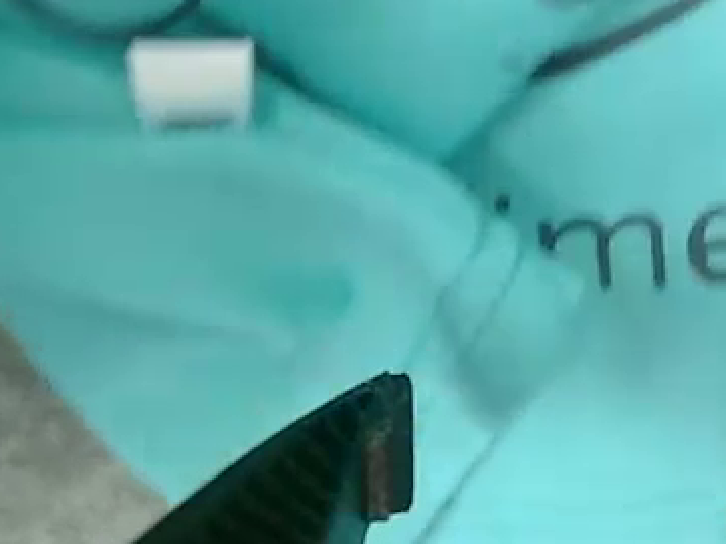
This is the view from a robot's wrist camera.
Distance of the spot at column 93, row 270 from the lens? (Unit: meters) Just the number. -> 0.141
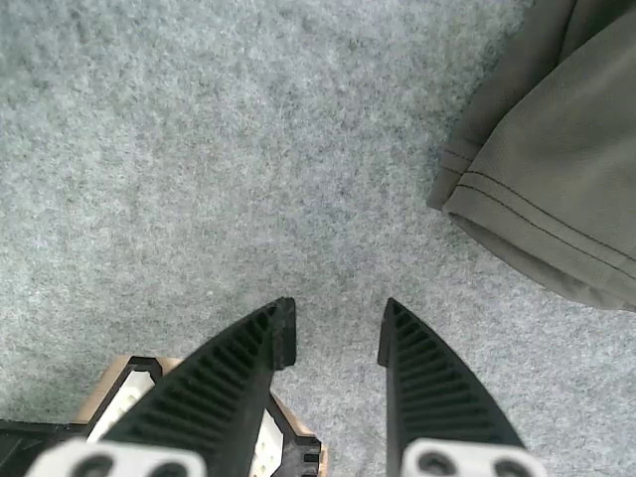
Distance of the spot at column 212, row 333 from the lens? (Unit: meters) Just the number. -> 0.246
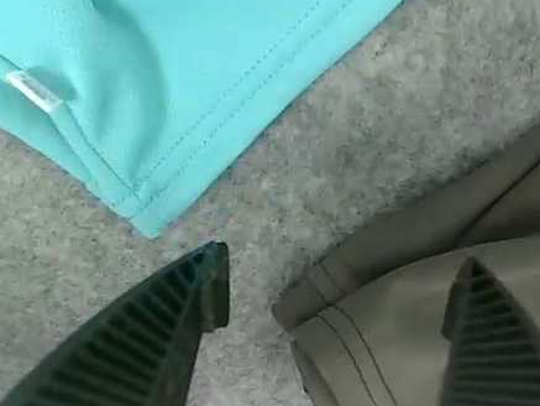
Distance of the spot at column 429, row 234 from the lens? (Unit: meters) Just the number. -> 0.212
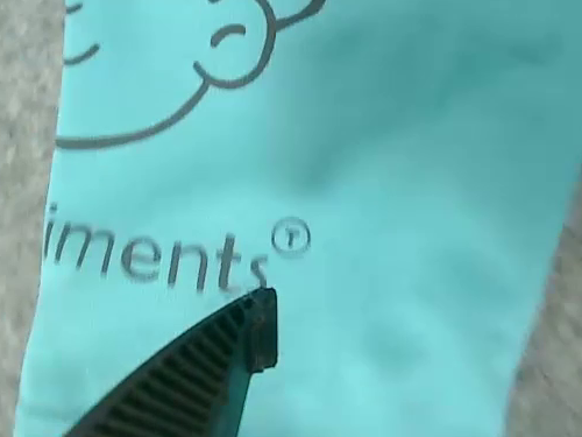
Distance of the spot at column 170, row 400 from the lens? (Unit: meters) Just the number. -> 0.094
